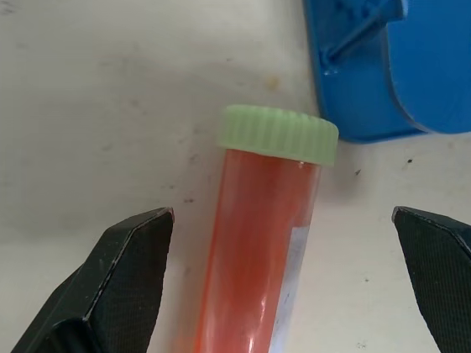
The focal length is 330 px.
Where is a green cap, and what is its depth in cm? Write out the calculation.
Position in the image: (271, 132)
Edge pixels: (222, 123), (337, 143)
Size in the image = sqrt((337 - 222)^2 + (143 - 123)^2) = 117 px
Real size ≈ 3.4 cm
Depth = focal length * real size / size in the image = 330 * 3.4 / 117 = 9.6 cm
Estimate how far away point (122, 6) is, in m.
0.103
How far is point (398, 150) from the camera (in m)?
0.126
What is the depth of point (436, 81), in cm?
7.9
